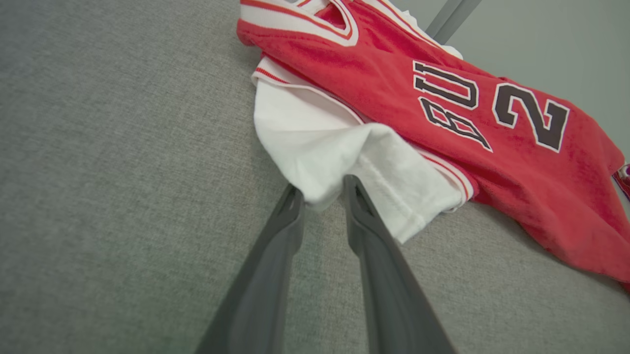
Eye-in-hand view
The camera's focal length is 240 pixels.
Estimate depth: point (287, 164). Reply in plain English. Relative to the camera, point (287, 164) sits at a depth of 105 mm.
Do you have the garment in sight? yep
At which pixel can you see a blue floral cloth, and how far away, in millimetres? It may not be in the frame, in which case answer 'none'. none
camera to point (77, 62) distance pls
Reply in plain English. The camera depth at point (77, 62) is 118 mm.
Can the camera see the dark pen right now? nope
